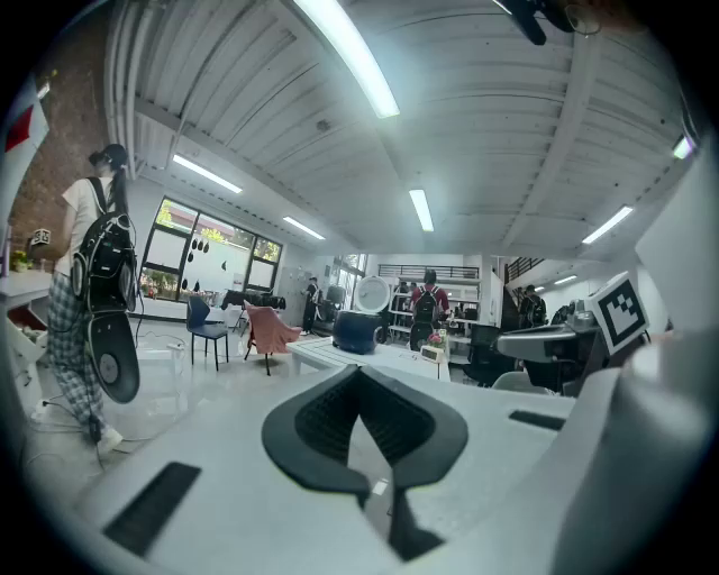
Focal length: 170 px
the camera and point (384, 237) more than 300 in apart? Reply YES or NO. NO.
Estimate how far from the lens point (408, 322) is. 419.8 cm or so.
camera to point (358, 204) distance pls I'd estimate 296.8 cm.
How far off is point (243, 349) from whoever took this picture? 237.8 cm.
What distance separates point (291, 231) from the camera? About 455.3 cm.
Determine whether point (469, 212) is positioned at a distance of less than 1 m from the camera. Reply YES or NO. NO.
